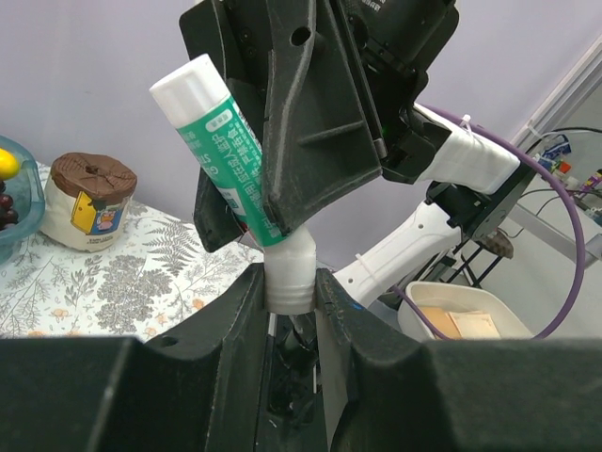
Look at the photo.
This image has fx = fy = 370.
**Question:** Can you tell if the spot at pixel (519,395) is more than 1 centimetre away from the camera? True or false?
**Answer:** True.

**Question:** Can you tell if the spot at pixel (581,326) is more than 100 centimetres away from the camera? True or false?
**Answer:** True.

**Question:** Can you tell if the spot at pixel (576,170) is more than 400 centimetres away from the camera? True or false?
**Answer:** False.

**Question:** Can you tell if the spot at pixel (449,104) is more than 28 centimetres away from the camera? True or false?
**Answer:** True.

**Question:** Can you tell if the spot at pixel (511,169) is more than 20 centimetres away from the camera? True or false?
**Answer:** True.

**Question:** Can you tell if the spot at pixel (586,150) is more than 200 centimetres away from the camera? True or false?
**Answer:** True.

